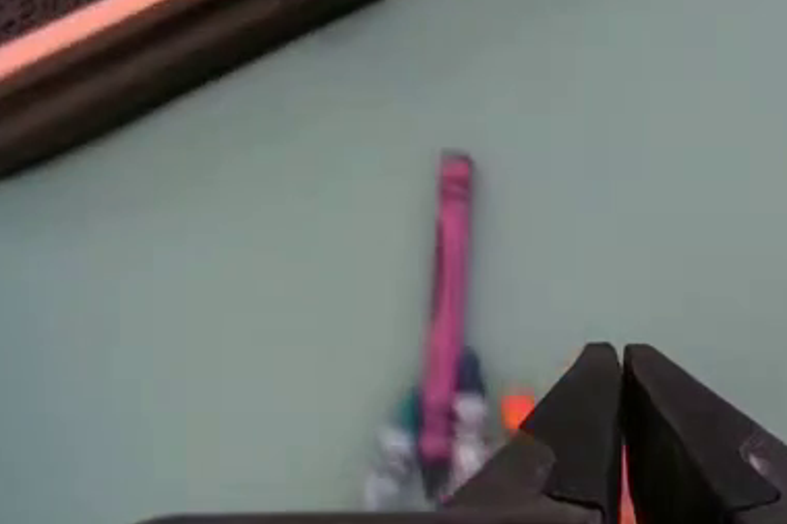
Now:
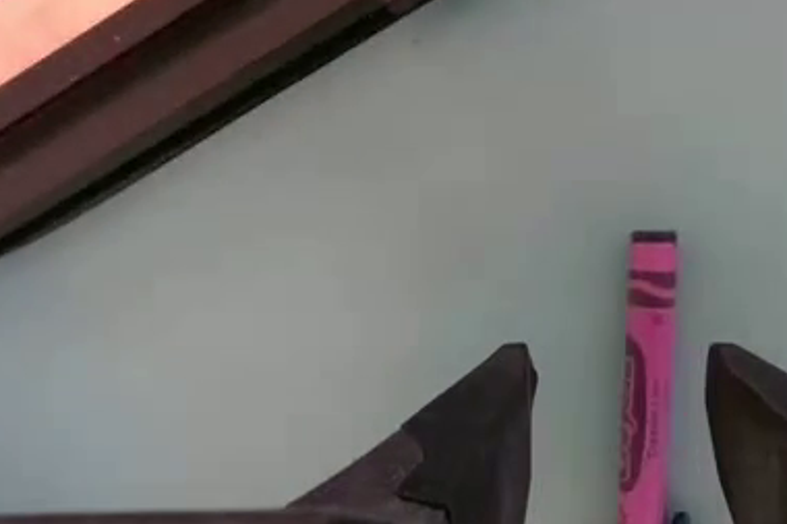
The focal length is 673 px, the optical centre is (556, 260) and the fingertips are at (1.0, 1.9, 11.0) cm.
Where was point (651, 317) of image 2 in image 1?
[453, 207]
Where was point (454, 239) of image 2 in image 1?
[324, 165]
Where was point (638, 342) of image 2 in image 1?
[444, 224]
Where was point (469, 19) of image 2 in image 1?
[346, 41]
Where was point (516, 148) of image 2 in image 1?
[370, 113]
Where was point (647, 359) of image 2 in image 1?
[449, 235]
